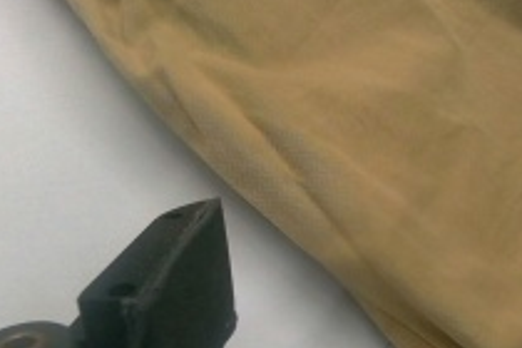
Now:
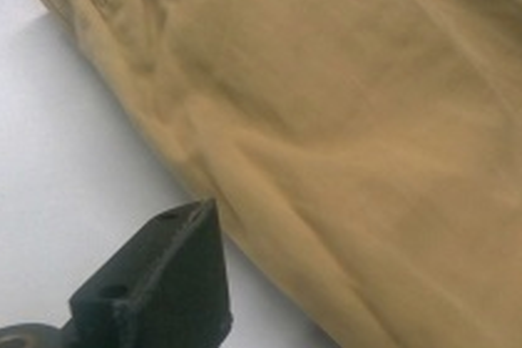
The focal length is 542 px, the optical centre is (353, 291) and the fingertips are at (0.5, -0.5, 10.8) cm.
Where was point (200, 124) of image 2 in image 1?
[162, 45]
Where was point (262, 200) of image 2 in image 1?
[218, 109]
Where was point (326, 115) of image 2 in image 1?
[280, 39]
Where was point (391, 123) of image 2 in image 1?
[341, 46]
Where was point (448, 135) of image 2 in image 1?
[396, 58]
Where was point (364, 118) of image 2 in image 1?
[316, 42]
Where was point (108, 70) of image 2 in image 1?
[77, 1]
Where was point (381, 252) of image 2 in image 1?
[324, 150]
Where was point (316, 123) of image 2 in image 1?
[270, 45]
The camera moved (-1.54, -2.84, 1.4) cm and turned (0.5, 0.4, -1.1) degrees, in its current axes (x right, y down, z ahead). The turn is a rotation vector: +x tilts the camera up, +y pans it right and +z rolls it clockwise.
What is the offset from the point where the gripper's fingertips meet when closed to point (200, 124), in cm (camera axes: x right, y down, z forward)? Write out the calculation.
Same point in image 1: (162, 45)
Lens distortion: small
With the camera's turn undone = (162, 45) rotated by (-0.5, -0.4, 1.1) degrees = (163, 46)
Parallax in y = 46 - 124 = -78 px
Pixels from centre = 46 - 291 = -245 px
Depth = (focal length * move down - pixels from centre * move ahead) / parallax = (542 * (-2.84) - (-245) * 1.4) / (-78) = (-1539.28 - (-343)) / (-78) = -1196.28 / (-78) = 15.3 cm
Right of the camera = (x - centre x) * depth / focal length = (200 - 353) * 15.3 / 542 = -4.3 cm
Down from the camera = (y - centre y) * depth / focal length = (124 - 291) * 15.3 / 542 = -4.7 cm
Offset = (right, down, depth) - fingertips = (-4.3, -4.7, 15.3) - (0.5, -0.5, 10.8) = (-4.8, -4.2, 4.5) cm
Between the fingers? no
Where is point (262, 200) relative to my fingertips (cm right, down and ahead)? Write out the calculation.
Same point in image 1: (218, 109)
Lens distortion: small
With the camera's turn undone = (218, 109) rotated by (-0.5, -0.4, 1.1) degrees = (218, 111)
Parallax in y = 111 - 200 = -89 px
Pixels from centre = 111 - 291 = -180 px
Depth = (focal length * move down - pixels from centre * move ahead) / parallax = (542 * (-2.84) - (-180) * 1.4) / (-89) = (-1539.28 - (-252)) / (-89) = -1287.28 / (-89) = 14.5 cm
Right of the camera = (x - centre x) * depth / focal length = (262 - 353) * 14.5 / 542 = -2.4 cm
Down from the camera = (y - centre y) * depth / focal length = (200 - 291) * 14.5 / 542 = -2.4 cm
Offset = (right, down, depth) - fingertips = (-2.4, -2.4, 14.5) - (0.5, -0.5, 10.8) = (-2.9, -1.9, 3.7) cm
Between the fingers? no
